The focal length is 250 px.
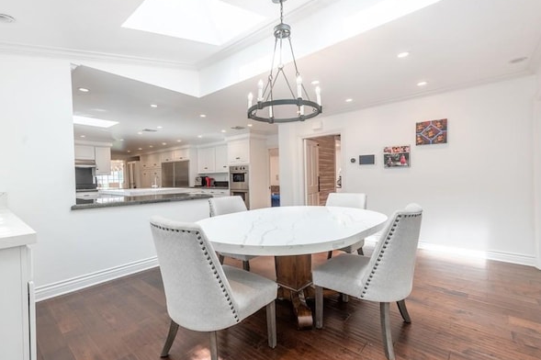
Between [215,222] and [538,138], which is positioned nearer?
[215,222]

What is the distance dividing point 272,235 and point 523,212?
3232mm

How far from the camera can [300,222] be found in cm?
185

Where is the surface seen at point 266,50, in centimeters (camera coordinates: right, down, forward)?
(-3, -131, 256)

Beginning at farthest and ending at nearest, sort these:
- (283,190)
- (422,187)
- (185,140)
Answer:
(185,140) → (283,190) → (422,187)

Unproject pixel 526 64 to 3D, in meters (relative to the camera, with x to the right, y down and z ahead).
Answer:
(2.64, -1.18, 2.54)

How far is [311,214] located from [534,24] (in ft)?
7.19

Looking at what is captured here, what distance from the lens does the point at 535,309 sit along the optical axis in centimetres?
192

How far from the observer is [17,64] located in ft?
7.43

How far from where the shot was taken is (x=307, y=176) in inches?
196

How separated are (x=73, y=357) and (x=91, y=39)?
250cm

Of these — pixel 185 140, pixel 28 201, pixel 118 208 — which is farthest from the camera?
pixel 185 140

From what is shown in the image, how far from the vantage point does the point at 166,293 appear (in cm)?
134

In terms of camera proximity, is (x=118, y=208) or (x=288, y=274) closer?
(x=288, y=274)

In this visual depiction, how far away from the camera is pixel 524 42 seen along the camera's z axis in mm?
2100

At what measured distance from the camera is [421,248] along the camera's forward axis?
354 cm

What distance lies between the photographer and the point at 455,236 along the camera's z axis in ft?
10.8

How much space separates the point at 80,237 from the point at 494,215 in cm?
468

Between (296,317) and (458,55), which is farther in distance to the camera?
(458,55)

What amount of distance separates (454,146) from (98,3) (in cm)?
401

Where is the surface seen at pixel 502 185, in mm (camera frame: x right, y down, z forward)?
(2792, 72, 2961)

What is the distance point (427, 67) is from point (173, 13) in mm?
2565

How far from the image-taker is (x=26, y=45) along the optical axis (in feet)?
7.28
